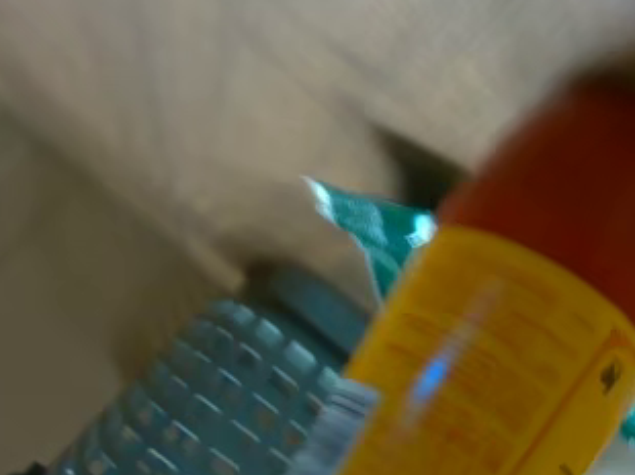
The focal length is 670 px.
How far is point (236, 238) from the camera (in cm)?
52.5
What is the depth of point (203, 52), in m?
0.272
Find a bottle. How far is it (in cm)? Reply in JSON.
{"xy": [554, 289], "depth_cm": 12.6}
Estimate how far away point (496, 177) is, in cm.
14.2
